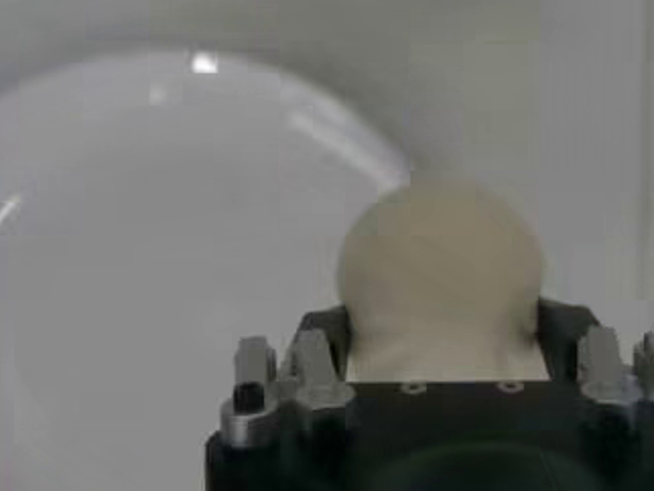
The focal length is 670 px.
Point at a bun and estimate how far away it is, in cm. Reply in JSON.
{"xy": [441, 268], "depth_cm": 22.8}
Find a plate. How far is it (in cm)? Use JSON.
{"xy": [66, 311], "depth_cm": 35.4}
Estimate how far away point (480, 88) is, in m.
0.457
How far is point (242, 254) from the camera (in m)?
0.390
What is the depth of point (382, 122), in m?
0.431
